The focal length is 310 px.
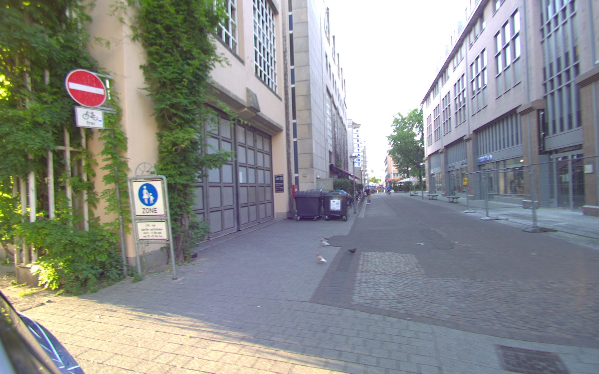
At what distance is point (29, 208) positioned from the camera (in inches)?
207

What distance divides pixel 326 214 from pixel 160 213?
10495 millimetres

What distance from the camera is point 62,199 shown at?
5524mm

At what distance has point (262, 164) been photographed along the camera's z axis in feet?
48.2

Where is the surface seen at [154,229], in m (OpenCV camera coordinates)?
(-2.34, 0.71, 5.20)

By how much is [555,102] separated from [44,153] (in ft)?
65.3

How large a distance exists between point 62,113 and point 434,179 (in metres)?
45.7

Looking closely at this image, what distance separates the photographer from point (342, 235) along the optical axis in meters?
10.5

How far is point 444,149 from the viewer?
3613 cm

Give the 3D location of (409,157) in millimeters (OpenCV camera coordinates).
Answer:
(22534, -5521, 61186)

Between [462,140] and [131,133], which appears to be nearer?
[131,133]

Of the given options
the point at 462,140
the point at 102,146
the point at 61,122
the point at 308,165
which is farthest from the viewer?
the point at 462,140

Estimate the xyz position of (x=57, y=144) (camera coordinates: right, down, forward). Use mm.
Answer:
(-4110, -695, 5386)

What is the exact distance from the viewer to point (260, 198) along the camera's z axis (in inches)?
561

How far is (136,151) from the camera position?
18.7 feet

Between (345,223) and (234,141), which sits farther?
(345,223)

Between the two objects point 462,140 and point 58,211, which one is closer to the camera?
point 58,211

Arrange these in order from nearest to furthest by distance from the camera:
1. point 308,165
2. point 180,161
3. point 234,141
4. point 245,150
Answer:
point 180,161, point 234,141, point 245,150, point 308,165

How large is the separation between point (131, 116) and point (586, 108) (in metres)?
16.0

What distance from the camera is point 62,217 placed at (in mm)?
5370

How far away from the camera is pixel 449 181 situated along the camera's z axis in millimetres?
35986

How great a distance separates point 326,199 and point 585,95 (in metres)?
11.1

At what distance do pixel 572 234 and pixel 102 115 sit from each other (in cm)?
1126
